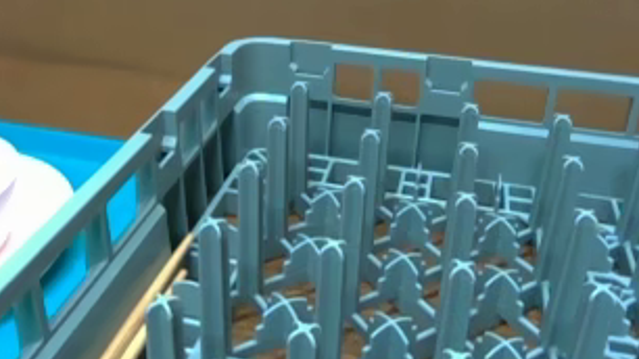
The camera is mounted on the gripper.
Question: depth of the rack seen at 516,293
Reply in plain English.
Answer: The z-distance from the camera to the rack seen at 516,293 is 0.366 m.

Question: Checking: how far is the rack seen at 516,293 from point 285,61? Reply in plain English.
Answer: Straight-line distance, the rack seen at 516,293 to point 285,61: 0.217 m.

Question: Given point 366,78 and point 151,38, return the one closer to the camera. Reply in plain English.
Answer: Checking point 366,78 against point 151,38, the one with less depth is point 366,78.

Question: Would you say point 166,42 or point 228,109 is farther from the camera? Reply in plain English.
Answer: Of the pair point 166,42 and point 228,109, the one farther out is point 166,42.

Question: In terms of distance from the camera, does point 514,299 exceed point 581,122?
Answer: No

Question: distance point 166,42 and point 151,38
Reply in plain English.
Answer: The direct distance between point 166,42 and point 151,38 works out to 0.016 m.

